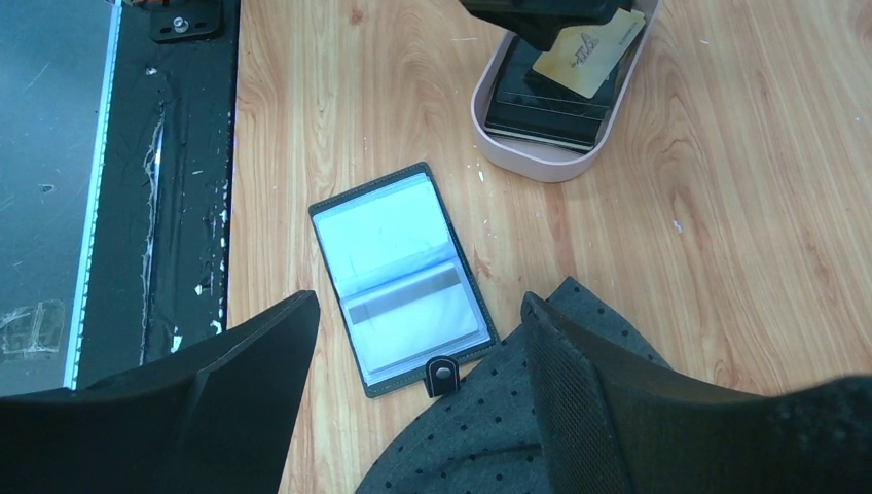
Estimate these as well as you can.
How far away along the pointing direction is the card at (x=579, y=62) from the gripper fingertips?
1. 9.5 cm 2. 25.5 cm 3. 15.6 cm

2

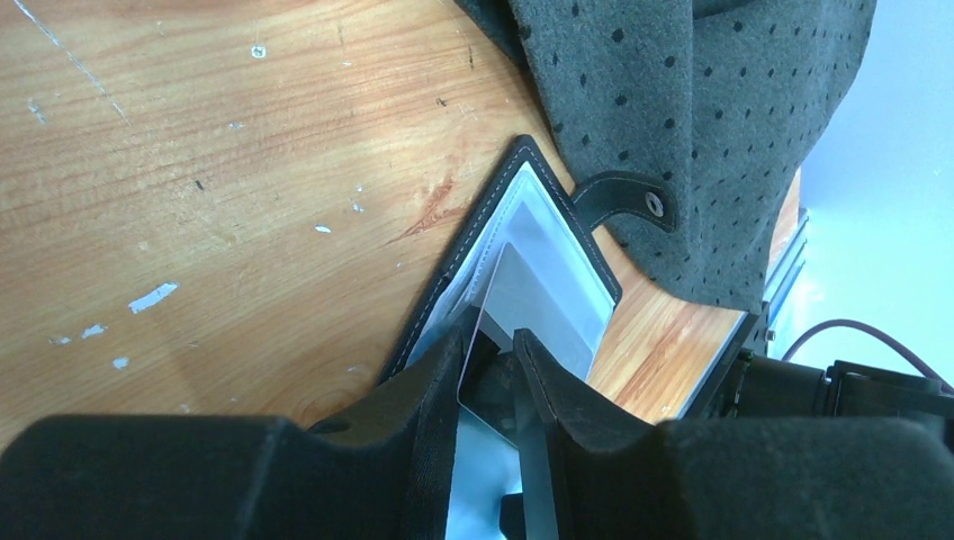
How far away along the pointing direction is the grey dotted cloth at (x=737, y=104) from the gripper fingertips?
1. 13.4 cm 2. 24.9 cm 3. 46.3 cm 4. 7.2 cm

1

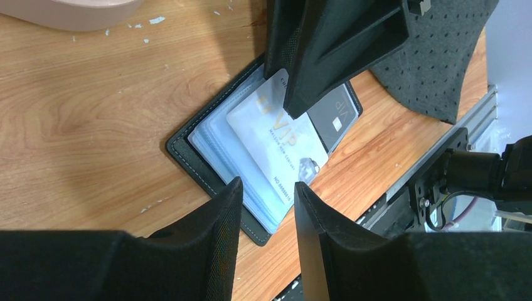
How far away along the pointing direction is the white card at (x=281, y=141) from the gripper fingertips?
1. 4.9 cm 2. 1.3 cm 3. 9.8 cm 4. 2.5 cm

1

